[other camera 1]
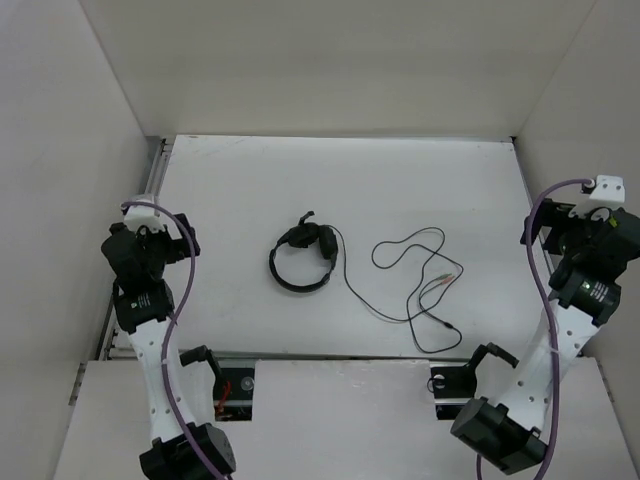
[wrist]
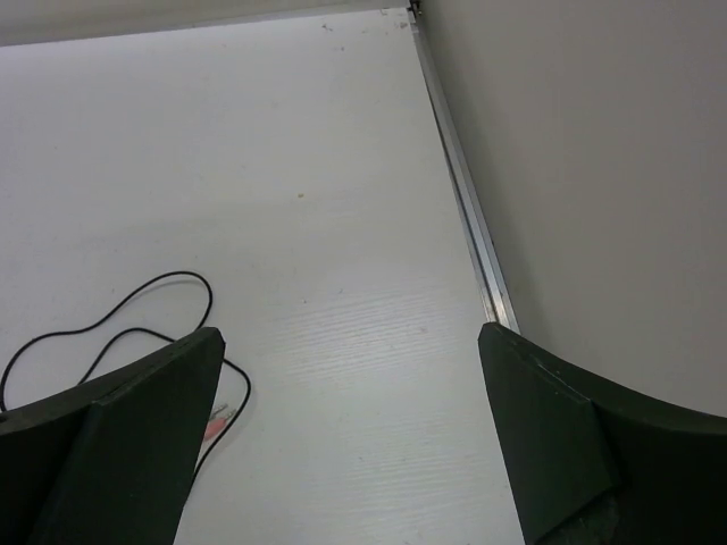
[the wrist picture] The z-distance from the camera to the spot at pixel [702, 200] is 24.2 cm.
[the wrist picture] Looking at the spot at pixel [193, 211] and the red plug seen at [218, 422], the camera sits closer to the red plug seen at [218, 422].
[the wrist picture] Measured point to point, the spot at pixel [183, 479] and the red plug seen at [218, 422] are 31.5 cm apart.
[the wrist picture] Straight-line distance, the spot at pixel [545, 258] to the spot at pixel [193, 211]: 36.4 cm.
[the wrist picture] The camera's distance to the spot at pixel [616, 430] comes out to 6.8 cm.
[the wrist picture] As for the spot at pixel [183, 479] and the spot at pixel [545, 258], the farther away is the spot at pixel [545, 258].
